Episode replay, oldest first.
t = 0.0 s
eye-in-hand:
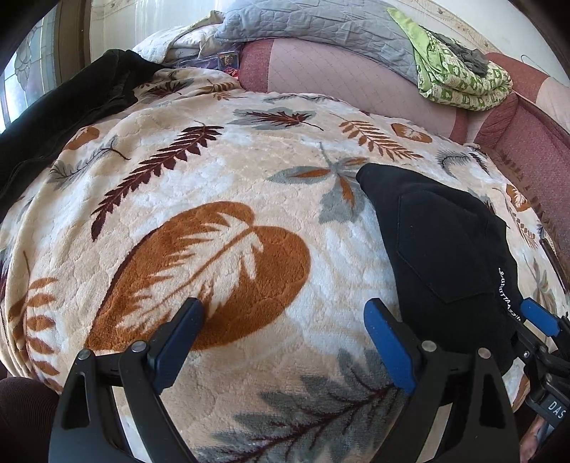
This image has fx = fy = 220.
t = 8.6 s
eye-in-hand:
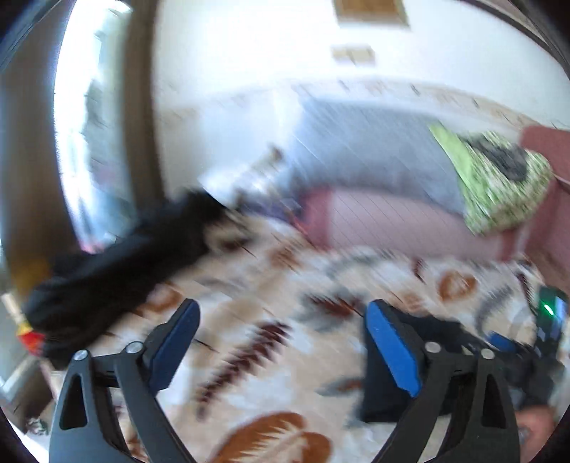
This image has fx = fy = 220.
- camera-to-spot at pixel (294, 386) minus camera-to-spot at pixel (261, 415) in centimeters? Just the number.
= 4.5
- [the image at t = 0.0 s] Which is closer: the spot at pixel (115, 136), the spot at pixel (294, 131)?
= spot at pixel (115, 136)
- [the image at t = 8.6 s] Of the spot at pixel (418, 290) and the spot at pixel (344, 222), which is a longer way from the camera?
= spot at pixel (344, 222)
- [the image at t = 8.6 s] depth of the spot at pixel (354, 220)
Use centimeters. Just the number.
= 62.8
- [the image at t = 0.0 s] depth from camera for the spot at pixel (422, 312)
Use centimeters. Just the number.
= 10.3
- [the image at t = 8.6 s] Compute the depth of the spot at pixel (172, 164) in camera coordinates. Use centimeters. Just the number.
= 112.4
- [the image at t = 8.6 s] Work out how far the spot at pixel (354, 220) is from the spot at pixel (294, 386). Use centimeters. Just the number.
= 49.0
